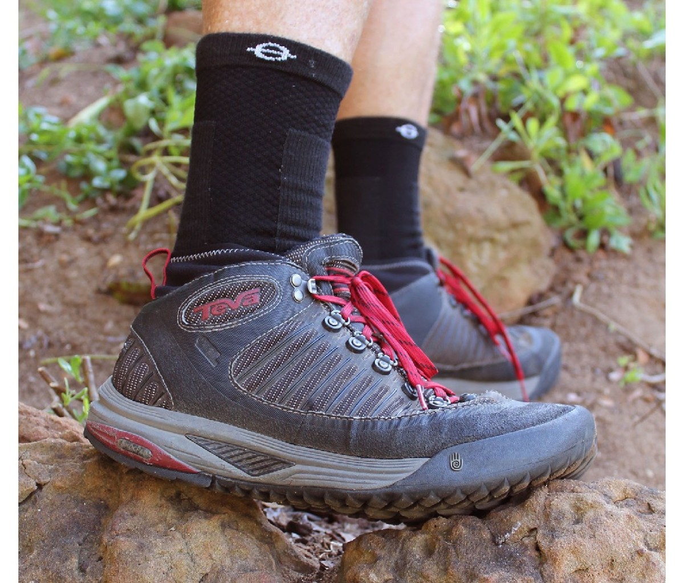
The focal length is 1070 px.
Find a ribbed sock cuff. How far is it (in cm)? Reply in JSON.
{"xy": [273, 57], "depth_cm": 61.9}
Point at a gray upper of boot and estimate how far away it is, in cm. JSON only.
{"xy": [294, 365], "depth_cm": 63.2}
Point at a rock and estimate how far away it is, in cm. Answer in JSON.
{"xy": [477, 225], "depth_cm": 110.9}
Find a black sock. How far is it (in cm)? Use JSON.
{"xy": [257, 148], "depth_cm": 63.3}
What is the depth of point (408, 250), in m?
0.819
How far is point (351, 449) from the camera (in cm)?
61.9
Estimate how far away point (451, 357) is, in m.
0.858
